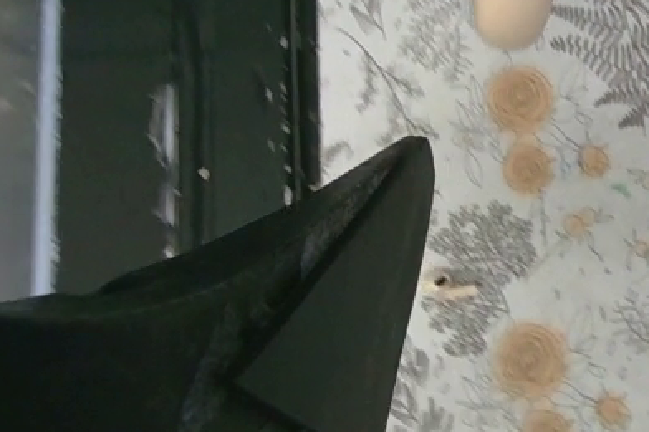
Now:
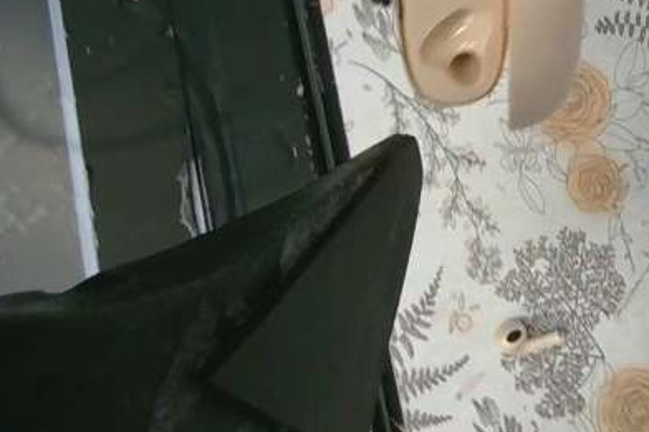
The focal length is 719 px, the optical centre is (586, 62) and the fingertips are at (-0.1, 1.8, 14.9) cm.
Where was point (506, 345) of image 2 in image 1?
[432, 289]
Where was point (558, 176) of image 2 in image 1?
[498, 158]
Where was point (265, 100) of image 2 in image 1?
[249, 44]
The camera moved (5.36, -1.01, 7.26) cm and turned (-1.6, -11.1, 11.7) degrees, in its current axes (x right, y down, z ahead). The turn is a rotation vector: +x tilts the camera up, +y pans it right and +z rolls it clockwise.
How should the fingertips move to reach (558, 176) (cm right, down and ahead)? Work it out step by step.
In image 1: (498, 158)
Lens distortion: small
Without the rotation = (498, 158) rotated by (1.6, 11.1, -11.7) degrees = (656, 139)
Parallax in x = 656 - 558 = 98 px
Pixels from centre = 656 - 586 = 70 px
Depth = (focal length * move right - pixels from centre * move ahead) / parallax = (719 * 5.36 - 70 * 7.26) / 98 = (3853.84 - 508.2) / 98 = 3345.64 / 98 = 34.1 cm
Right of the camera = (x - centre x) * depth / focal length = (558 - 586) * 34.1 / 719 = -1.3 cm
Down from the camera = (y - centre y) * depth / focal length = (176 - 62) * 34.1 / 719 = 5.4 cm
From the fingertips = (right, down, depth) - fingertips = (-1.3, 5.4, 34.1) - (-0.1, 1.8, 14.9) = (-1.2, 3.6, 19.2) cm
Between the fingers? no
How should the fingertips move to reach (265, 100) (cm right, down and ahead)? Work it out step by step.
In image 1: (249, 44)
Lens distortion: small
Without the rotation = (249, 44) rotated by (1.6, 11.1, -11.7) degrees = (407, 76)
Parallax in x = 407 - 265 = 142 px
Pixels from centre = 407 - 586 = -179 px
Depth = (focal length * move right - pixels from centre * move ahead) / parallax = (719 * 5.36 - (-179) * 7.26) / 142 = (3853.84 - (-1299.54)) / 142 = 5153.38 / 142 = 36.3 cm
Right of the camera = (x - centre x) * depth / focal length = (265 - 586) * 36.3 / 719 = -16.2 cm
Down from the camera = (y - centre y) * depth / focal length = (100 - 62) * 36.3 / 719 = 1.9 cm
From the fingertips = (right, down, depth) - fingertips = (-16.2, 1.9, 36.3) - (-0.1, 1.8, 14.9) = (-16.1, 0.1, 21.4) cm
Between the fingers? no
